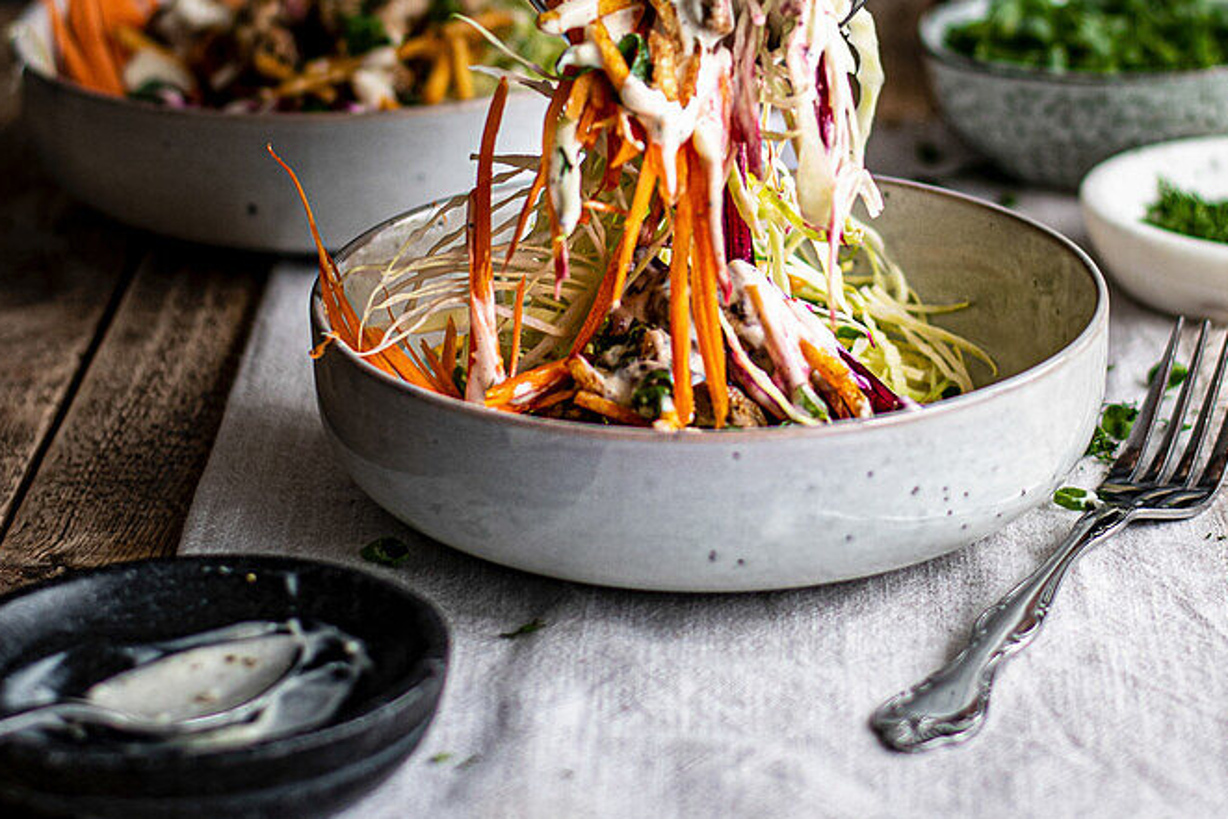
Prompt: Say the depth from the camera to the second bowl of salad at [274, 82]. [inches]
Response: 36 inches

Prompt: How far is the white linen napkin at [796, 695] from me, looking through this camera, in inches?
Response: 25 inches

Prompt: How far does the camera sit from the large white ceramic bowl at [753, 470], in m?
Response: 0.63 metres

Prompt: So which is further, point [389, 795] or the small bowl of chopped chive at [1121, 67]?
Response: the small bowl of chopped chive at [1121, 67]

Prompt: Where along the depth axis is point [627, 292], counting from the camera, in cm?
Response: 71 centimetres

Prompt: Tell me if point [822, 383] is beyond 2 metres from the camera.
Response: no

